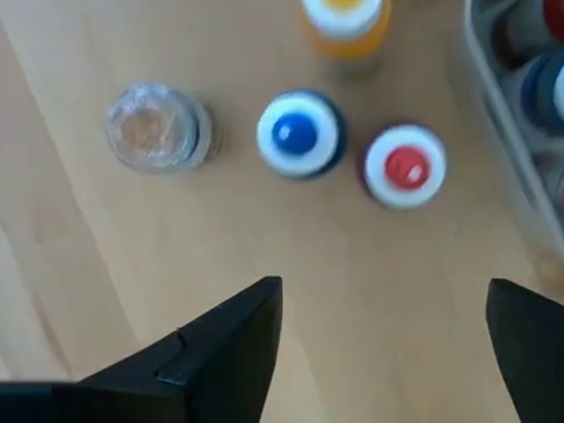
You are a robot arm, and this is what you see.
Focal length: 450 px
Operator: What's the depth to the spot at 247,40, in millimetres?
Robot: 243
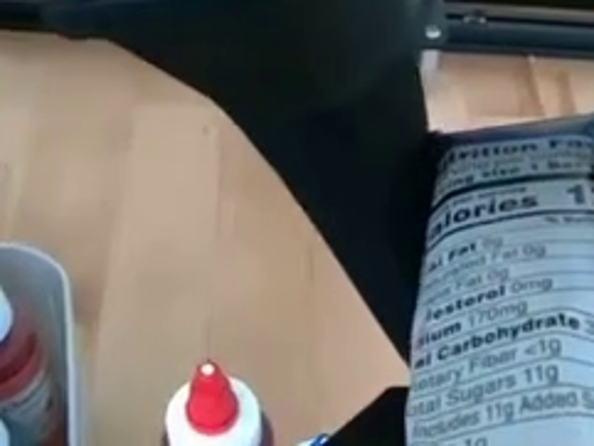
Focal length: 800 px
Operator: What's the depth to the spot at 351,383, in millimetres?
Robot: 354
